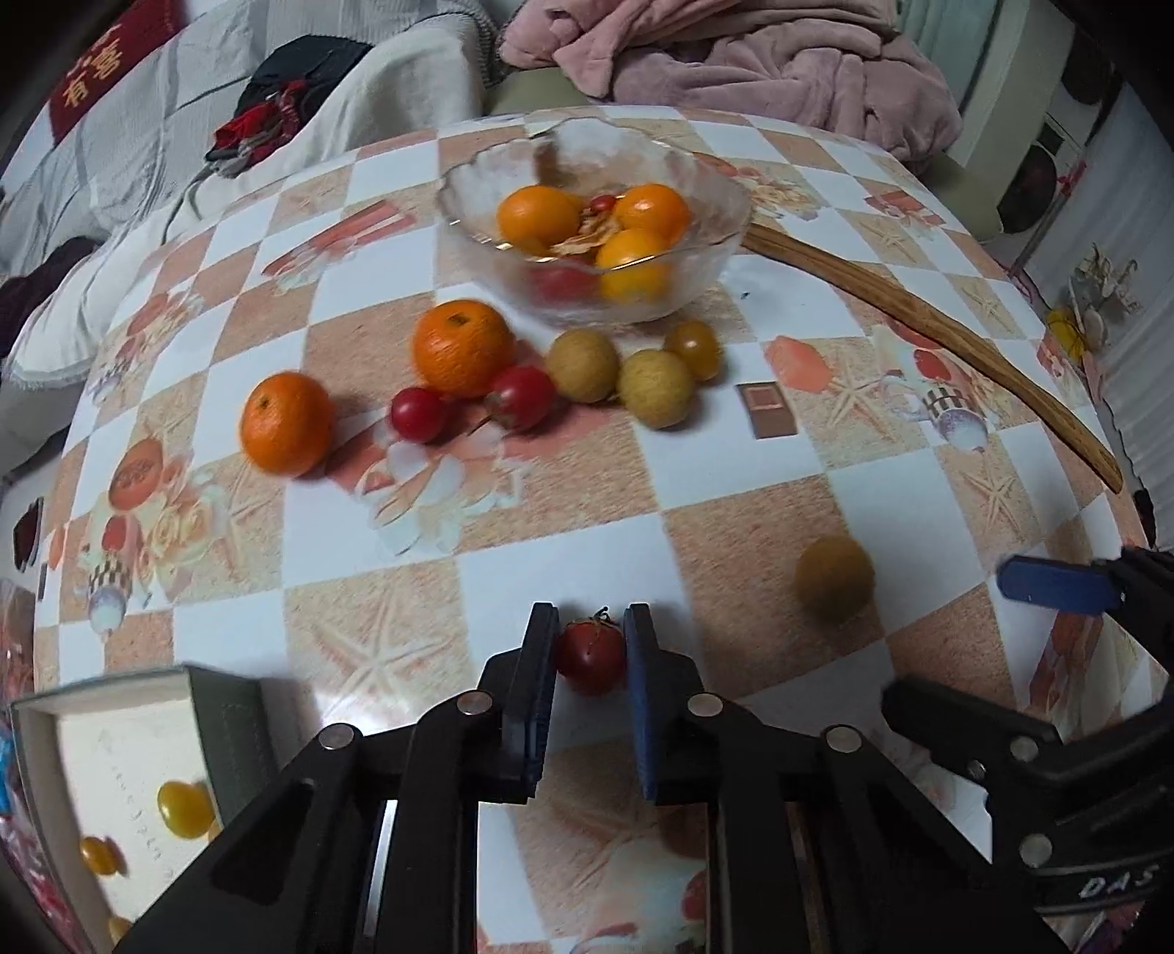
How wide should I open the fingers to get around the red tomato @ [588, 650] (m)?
0.018 meters
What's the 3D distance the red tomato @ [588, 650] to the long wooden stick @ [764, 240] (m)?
0.215 meters
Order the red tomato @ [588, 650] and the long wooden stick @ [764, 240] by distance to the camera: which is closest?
The red tomato
